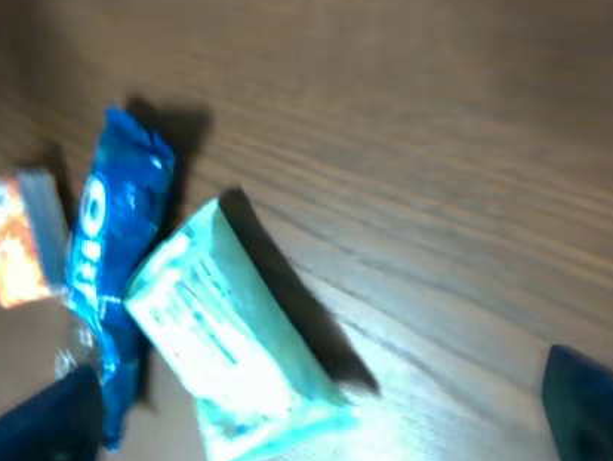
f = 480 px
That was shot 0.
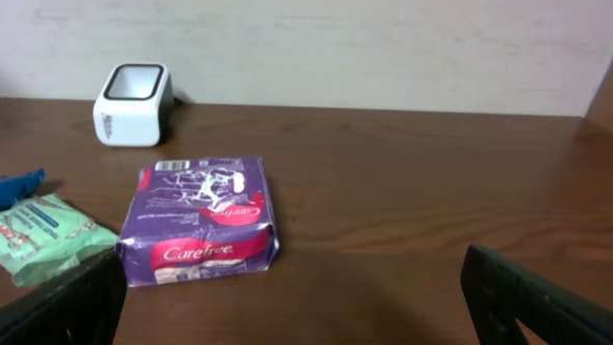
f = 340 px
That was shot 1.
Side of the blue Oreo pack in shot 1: left.
